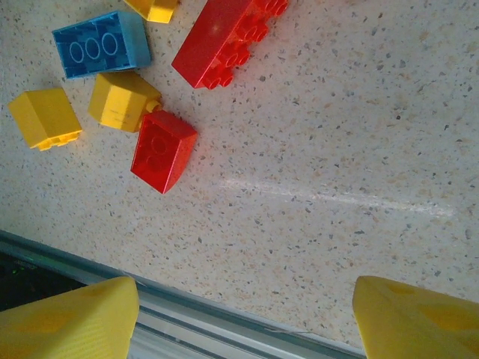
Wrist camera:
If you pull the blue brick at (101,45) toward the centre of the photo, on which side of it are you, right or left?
right
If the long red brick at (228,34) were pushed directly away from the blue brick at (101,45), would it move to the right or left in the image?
right
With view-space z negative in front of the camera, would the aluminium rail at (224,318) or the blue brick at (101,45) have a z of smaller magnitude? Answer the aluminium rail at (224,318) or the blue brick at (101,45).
the blue brick
